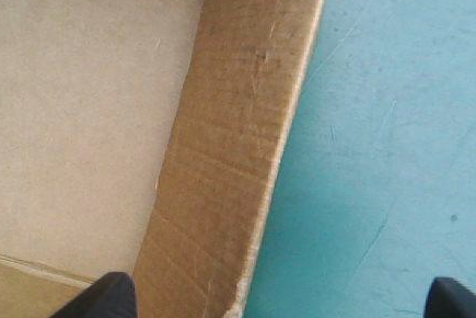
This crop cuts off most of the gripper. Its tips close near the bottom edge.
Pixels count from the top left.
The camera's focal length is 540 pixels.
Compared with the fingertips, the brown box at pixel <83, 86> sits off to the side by 102 mm to the left.
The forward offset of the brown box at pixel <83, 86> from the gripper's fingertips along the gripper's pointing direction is 181 mm.
